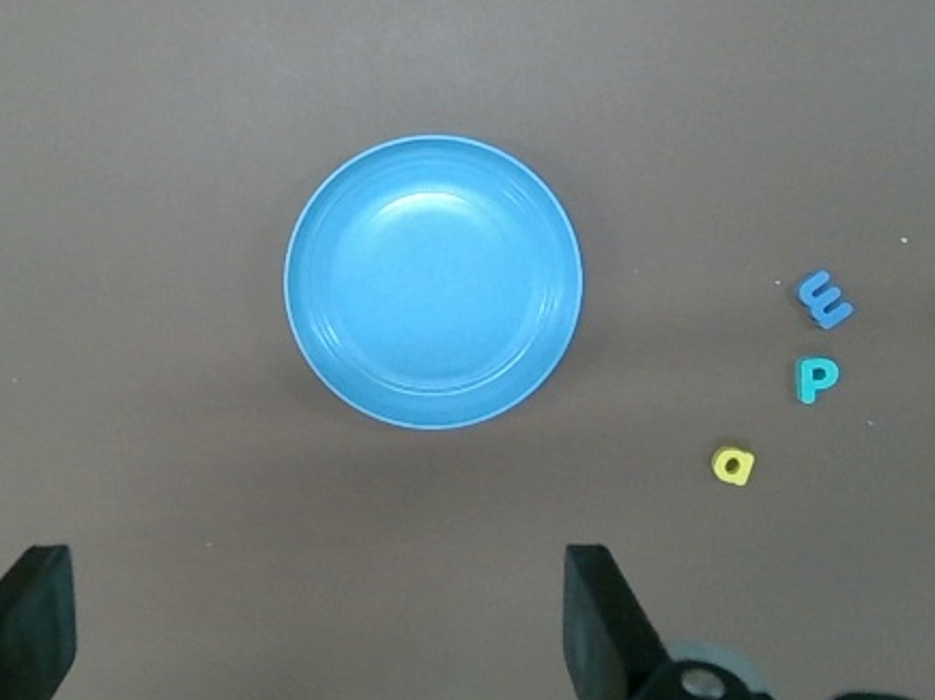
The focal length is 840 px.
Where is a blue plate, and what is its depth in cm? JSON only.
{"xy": [433, 256], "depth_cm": 57.0}
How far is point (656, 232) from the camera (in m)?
0.569
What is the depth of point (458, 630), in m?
0.602
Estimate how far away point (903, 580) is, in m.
0.583
